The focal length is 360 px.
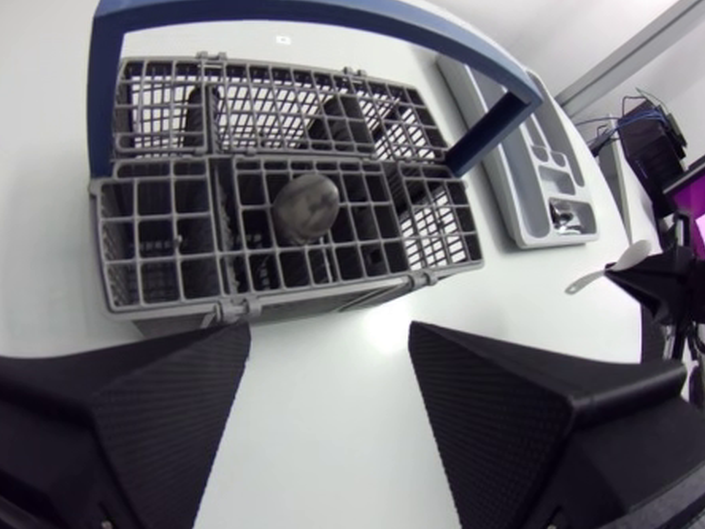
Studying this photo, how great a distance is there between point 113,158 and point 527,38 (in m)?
1.096

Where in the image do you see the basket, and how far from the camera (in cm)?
(281, 189), 16.1 cm

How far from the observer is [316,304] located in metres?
0.219

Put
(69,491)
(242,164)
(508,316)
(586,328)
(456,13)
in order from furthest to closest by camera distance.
(456,13)
(586,328)
(508,316)
(242,164)
(69,491)

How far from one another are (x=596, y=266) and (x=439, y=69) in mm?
454

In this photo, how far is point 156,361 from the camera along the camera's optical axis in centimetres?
6.3

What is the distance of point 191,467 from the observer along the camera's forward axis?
0.252 ft

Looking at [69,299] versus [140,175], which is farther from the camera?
[69,299]

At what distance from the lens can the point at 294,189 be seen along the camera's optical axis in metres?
0.155

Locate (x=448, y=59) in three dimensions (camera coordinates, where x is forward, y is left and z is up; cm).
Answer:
(47.8, -15.4, 31.3)

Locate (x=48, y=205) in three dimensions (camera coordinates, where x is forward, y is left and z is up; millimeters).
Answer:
(207, 240, 43)

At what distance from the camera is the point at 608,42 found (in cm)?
80.9

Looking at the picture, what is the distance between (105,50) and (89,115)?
32 mm

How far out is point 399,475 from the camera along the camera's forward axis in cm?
27.9

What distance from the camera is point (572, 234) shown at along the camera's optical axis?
0.485 meters

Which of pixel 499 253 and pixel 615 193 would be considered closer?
pixel 499 253

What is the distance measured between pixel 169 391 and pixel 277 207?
4.25 inches

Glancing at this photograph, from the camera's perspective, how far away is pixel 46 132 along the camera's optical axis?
0.216m

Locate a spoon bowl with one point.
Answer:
(310, 205)
